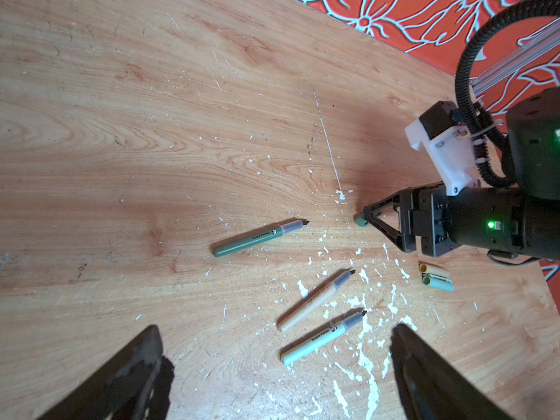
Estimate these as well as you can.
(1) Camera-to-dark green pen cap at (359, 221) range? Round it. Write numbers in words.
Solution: Thirty-four centimetres.
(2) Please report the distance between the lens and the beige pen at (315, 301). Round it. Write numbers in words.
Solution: Twenty-seven centimetres.
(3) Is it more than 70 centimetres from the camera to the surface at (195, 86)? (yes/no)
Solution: No.
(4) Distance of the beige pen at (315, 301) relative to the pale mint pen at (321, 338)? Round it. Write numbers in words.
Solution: Four centimetres.
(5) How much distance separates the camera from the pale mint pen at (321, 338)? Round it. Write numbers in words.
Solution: Twenty-six centimetres.
